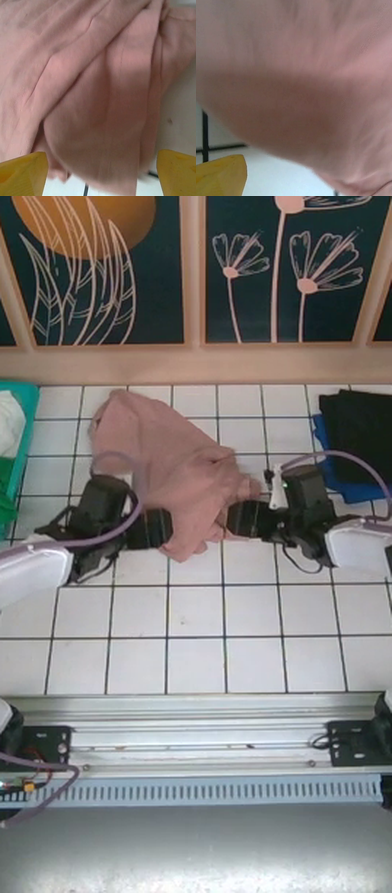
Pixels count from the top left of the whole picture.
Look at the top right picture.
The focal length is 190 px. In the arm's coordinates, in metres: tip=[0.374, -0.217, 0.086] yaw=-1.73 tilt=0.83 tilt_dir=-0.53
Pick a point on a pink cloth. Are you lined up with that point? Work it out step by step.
Pink cloth: pixel (326, 74)
Where the gripper would land if it went straight down: (291, 160)
Offset right in the picture ~ 0.030 m
Offset up in the picture ~ 0.079 m
Picture right, in the arm's axes = (cos(yaw), sin(yaw)) = (cos(-1.73), sin(-1.73)) = (-0.159, -0.987)
Picture up, in the arm's axes = (-sin(yaw), cos(yaw)) = (0.987, -0.159)
Move = offset right * picture right + offset up * picture up = 0.030 * (-0.159, -0.987) + 0.079 * (0.987, -0.159) = (0.073, -0.042) m
New position = tip + move = (0.374, -0.217) + (0.073, -0.042) = (0.447, -0.259) m
Distance to move = sqrt(0.073**2 + (-0.042)**2) = 0.084 m
Lined up (within 0.02 m)? 0.084 >= 0.02, so no
